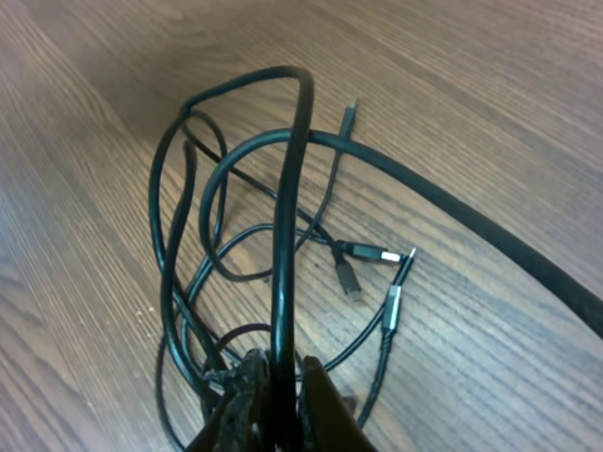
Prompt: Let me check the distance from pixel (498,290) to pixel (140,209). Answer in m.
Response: 0.287

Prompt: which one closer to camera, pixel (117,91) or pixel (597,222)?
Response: pixel (597,222)

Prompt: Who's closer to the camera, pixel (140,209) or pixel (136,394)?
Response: pixel (136,394)

